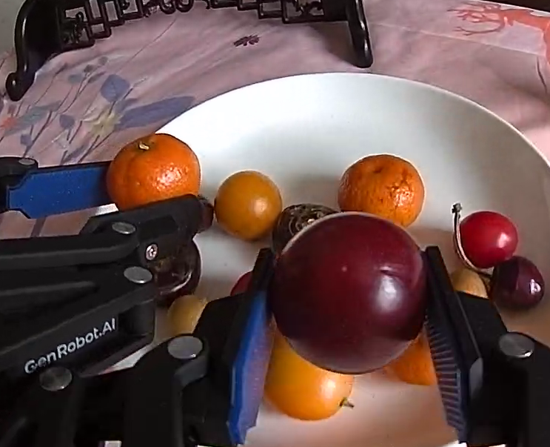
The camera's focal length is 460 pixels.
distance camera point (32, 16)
Somewhere near 42 cm.
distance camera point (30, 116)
Somewhere near 40 cm.
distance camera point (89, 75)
Somewhere near 42 cm.
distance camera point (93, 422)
Somewhere near 7 cm.
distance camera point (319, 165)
Somewhere near 29 cm.
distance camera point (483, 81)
Somewhere near 34 cm.
